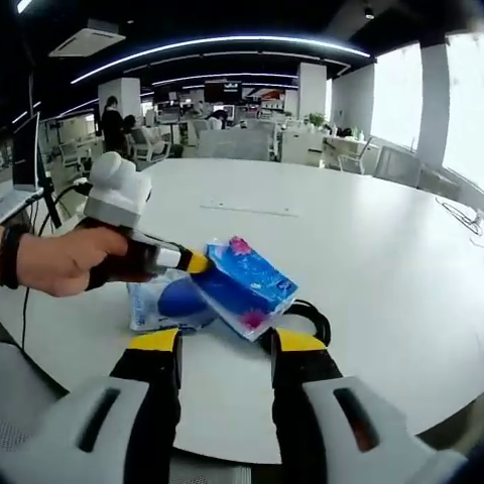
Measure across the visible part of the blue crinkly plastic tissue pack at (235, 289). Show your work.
Physical size ~ 9.9 cm
Opposite edges: (216, 312), (262, 258)
Size in the image = sqrt((262 - 216)**2 + (312 - 258)**2) = 71 px
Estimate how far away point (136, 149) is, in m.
2.86
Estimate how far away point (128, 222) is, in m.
0.20
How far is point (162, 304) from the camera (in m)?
0.32
